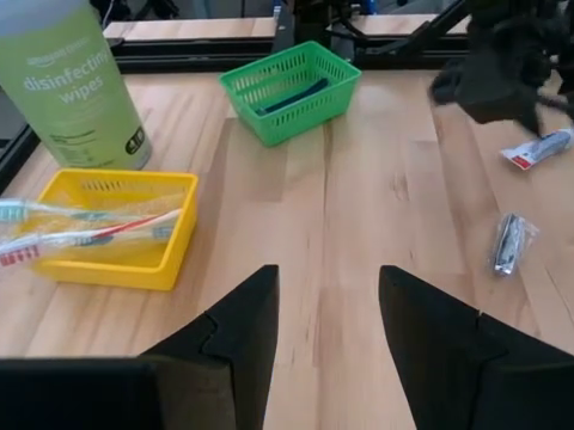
Query: Tell me whether the yellow tray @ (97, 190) sits left of the fingers.
Result: Yes.
Query: How far ahead of the fingertips, along the approach axis, is the yellow tray? Write numbers in words.
Result: Thirty centimetres.
